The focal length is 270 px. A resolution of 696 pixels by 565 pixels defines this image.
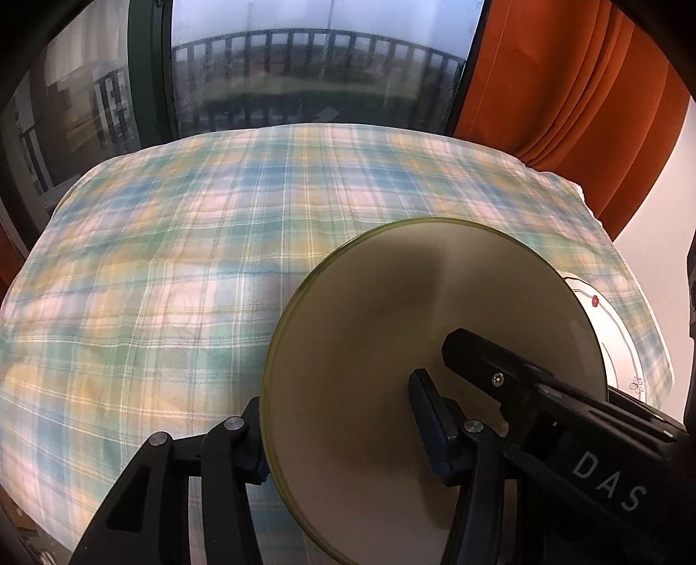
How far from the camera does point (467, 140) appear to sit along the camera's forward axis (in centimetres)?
47.2

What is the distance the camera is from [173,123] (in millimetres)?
435

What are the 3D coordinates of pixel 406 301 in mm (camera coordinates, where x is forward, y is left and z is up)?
(115, -24, 1)

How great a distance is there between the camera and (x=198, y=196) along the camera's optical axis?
0.251 m

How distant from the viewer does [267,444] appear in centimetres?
6.1

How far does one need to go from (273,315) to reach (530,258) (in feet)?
0.525

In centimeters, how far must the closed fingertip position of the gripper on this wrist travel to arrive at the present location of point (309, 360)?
4.8

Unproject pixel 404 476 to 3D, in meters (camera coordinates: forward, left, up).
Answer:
(0.099, -0.024, -0.077)

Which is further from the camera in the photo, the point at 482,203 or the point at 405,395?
the point at 482,203

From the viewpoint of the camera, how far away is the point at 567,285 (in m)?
0.086

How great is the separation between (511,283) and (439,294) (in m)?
0.034

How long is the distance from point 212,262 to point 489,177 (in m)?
0.444

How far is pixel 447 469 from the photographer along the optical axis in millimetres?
63

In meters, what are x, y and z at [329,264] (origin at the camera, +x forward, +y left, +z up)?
(0.089, 0.007, 0.013)

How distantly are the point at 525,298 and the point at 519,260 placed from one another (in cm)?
1.7

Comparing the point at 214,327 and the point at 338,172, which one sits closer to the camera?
the point at 214,327

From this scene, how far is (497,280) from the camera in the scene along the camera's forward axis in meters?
0.105

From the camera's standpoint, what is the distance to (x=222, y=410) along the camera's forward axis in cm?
14.1

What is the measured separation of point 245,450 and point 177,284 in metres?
0.168

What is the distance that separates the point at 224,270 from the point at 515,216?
0.382m

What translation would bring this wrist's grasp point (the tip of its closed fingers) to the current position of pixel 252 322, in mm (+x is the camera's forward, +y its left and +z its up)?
(46, 68, 21)

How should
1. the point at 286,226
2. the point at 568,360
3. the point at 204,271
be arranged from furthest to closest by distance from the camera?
the point at 286,226
the point at 204,271
the point at 568,360

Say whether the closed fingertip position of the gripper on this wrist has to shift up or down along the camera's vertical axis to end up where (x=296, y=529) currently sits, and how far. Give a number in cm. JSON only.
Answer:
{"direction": "down", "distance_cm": 9.2}

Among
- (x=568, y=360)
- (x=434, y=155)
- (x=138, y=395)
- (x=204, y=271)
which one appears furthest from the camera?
(x=434, y=155)

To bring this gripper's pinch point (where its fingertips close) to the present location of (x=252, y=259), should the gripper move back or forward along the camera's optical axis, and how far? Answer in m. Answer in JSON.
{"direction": "forward", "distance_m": 0.078}

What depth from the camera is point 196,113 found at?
0.445m

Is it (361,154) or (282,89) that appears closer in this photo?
(361,154)
